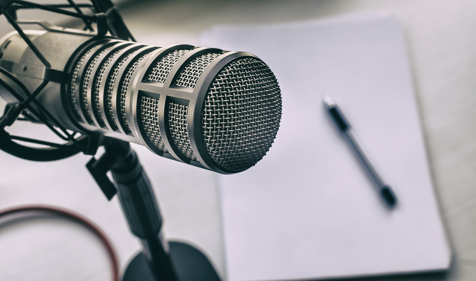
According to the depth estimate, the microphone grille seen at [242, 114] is 6.7 inches from the camera.
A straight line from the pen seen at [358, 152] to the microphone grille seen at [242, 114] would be 10.3 inches long.
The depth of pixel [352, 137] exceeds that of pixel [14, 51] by 6.7 inches.
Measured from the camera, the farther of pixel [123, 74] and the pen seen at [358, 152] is the pen seen at [358, 152].
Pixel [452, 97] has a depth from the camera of 17.0 inches.
